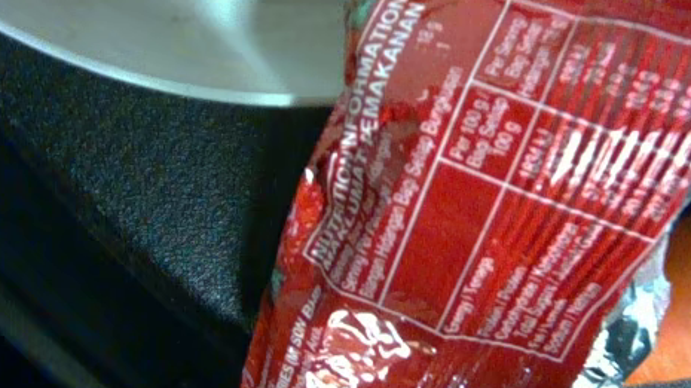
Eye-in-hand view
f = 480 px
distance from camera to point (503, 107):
6 cm
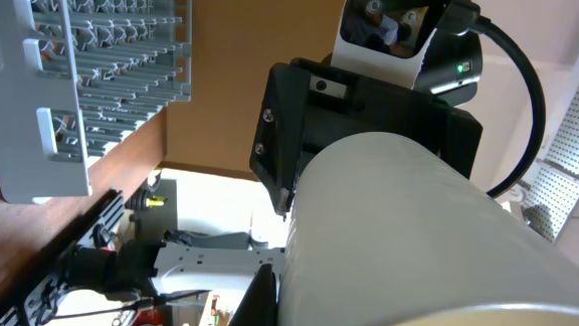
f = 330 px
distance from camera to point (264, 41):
81 cm
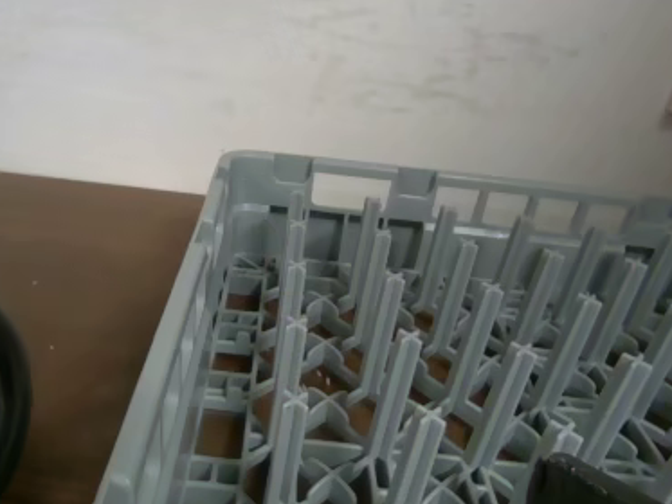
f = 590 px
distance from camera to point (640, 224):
45 cm
